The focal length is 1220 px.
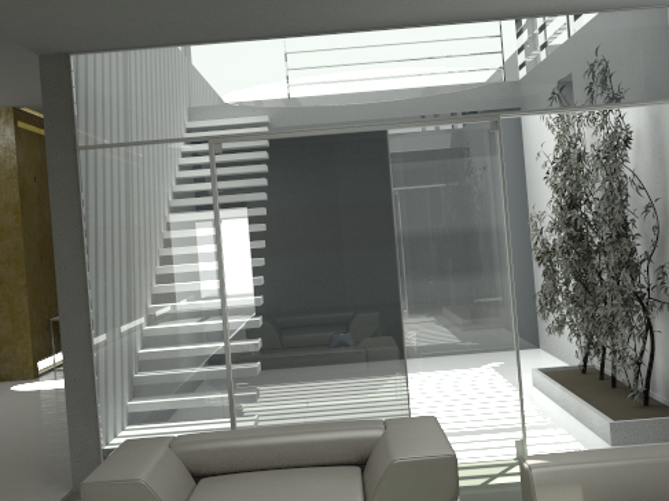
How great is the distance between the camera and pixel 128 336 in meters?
7.50

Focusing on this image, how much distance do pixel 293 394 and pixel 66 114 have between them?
2216 millimetres

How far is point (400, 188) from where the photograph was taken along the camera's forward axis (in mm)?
7441

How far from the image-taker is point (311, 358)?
746 centimetres

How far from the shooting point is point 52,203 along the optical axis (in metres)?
7.49

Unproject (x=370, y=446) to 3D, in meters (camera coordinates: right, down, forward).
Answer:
(0.16, 0.88, 5.47)

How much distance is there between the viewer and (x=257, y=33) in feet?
24.0

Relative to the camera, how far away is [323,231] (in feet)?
24.4

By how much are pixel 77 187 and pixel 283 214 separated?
1283mm

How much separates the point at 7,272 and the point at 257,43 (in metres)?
8.11

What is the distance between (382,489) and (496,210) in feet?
10.0

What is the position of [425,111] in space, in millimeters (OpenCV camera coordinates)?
(556, -853, 7474)

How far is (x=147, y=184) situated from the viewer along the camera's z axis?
24.6 ft

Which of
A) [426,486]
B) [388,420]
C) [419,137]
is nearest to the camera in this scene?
[426,486]

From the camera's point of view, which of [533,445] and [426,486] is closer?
[426,486]

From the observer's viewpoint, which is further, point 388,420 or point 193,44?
point 193,44

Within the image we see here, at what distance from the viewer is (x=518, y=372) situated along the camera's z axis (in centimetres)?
743

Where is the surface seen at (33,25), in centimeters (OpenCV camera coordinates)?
(-161, -121, 648)

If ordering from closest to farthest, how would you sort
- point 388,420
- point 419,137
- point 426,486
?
point 426,486
point 388,420
point 419,137

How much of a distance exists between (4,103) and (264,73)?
7679 mm

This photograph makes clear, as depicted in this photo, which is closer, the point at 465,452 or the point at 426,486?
the point at 426,486

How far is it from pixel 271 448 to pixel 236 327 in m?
2.04

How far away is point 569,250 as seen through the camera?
900 centimetres
